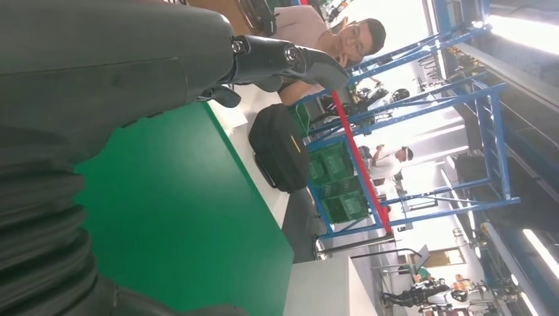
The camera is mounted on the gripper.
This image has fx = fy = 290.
Query: Measure the straight-line distance from pixel (236, 20) to pixel (306, 18). Give it in mm. Leave out the unit.
Result: 734
Query: Depth reading at pixel (236, 20)? Give it in mm. Leave out the unit.
Result: 768
Query: What's the depth of pixel (306, 18) in this frame? Give it in mm. Leave out the unit.
Result: 1382
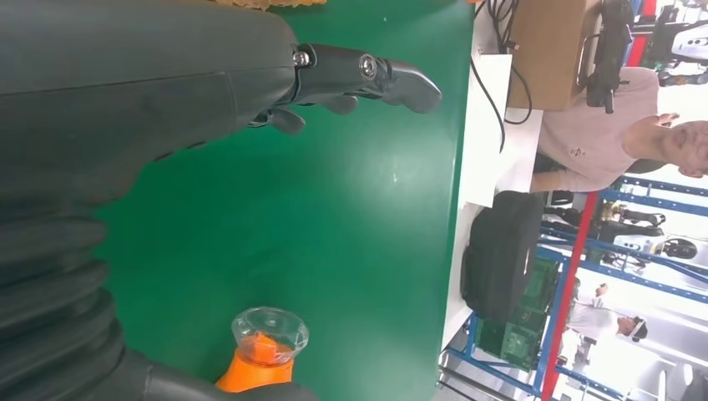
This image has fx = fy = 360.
Query: Depth reading at pixel (178, 359)? Give it in mm. Leave out the unit.
Result: 265
